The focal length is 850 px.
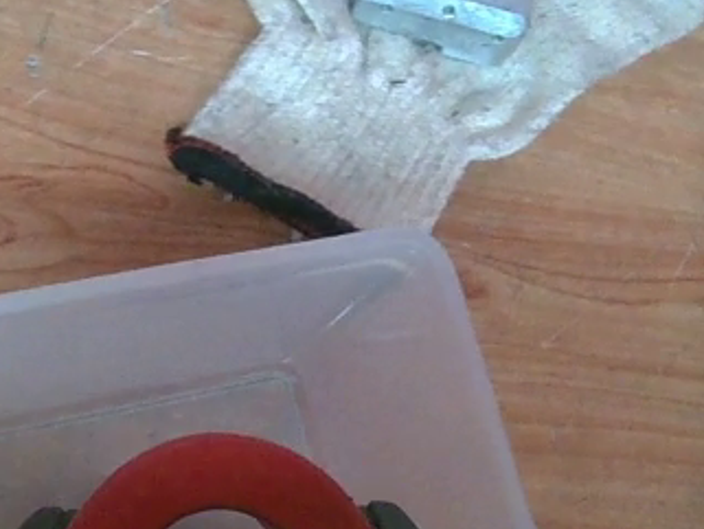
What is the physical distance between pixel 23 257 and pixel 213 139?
5.5 cm

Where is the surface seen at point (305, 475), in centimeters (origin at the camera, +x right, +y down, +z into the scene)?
(-0.5, 2.0, 8.3)

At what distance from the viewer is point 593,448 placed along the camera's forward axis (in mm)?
226

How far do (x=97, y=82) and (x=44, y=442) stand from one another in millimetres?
91

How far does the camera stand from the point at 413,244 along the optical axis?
0.470ft

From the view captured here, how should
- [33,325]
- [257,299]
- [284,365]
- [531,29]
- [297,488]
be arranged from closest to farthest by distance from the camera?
1. [297,488]
2. [33,325]
3. [257,299]
4. [284,365]
5. [531,29]

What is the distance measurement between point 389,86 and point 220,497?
0.537ft

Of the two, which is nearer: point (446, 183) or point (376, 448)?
point (376, 448)

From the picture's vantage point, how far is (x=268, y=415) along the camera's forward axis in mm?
197

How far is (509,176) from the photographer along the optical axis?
0.24 meters

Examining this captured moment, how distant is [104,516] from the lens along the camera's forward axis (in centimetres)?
7.7

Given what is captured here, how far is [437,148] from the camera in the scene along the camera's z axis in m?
0.23

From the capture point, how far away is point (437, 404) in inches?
5.79

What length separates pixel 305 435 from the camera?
0.650ft

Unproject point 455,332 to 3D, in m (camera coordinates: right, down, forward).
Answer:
(0.016, 0.011, 0.140)

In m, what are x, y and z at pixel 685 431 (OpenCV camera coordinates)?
(0.085, 0.043, 0.236)

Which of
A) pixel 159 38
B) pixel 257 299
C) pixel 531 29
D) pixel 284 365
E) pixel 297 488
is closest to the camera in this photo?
pixel 297 488

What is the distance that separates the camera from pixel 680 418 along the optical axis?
0.24 m

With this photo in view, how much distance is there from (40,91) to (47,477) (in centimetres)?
9.5

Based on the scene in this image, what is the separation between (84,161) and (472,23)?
0.11 meters

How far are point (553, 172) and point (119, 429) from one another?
13.8 centimetres

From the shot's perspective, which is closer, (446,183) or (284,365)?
(284,365)

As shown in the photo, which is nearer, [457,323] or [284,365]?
[457,323]
